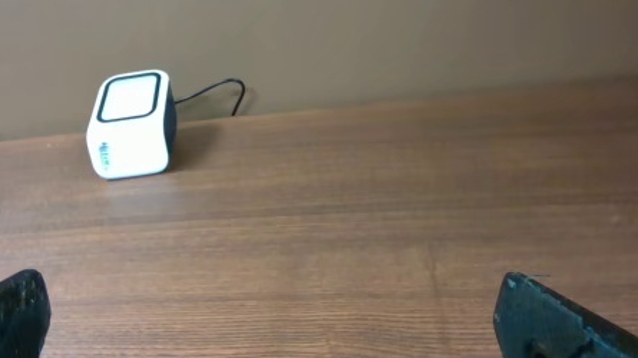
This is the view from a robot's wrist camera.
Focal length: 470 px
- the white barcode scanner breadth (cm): 9.8
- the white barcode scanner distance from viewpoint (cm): 52.3
